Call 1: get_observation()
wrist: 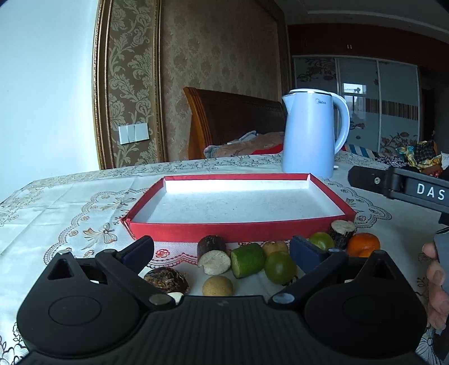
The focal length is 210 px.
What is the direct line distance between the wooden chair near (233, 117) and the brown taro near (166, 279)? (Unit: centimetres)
156.3 centimeters

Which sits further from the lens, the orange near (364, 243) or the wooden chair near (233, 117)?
The wooden chair

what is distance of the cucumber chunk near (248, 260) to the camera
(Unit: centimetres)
20.0 centimeters

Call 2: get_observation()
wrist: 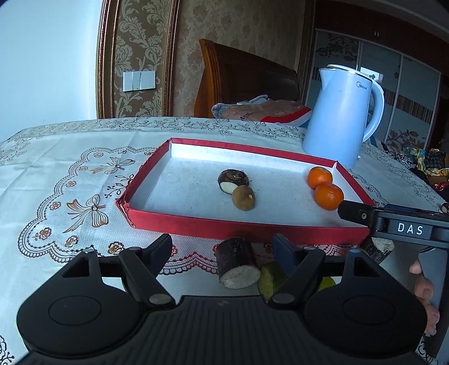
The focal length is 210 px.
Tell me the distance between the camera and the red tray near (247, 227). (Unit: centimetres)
19.5 centimeters

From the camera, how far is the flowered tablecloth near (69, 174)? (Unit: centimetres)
27.7 centimeters

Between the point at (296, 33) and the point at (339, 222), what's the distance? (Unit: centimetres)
276.9 centimeters

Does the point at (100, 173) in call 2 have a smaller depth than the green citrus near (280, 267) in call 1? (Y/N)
N

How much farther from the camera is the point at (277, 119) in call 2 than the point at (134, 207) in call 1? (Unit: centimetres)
93.0 centimeters

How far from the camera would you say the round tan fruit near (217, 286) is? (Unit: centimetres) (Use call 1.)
17.1 centimeters

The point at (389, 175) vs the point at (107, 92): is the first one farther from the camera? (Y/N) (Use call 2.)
N

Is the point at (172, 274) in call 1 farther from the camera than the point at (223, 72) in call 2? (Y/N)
N

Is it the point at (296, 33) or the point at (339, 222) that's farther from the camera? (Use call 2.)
The point at (296, 33)

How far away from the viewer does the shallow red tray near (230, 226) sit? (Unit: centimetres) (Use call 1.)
25.4 centimeters

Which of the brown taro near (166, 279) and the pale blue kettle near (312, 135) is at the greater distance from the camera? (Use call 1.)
The pale blue kettle

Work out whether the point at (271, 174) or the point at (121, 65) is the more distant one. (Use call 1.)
The point at (121, 65)

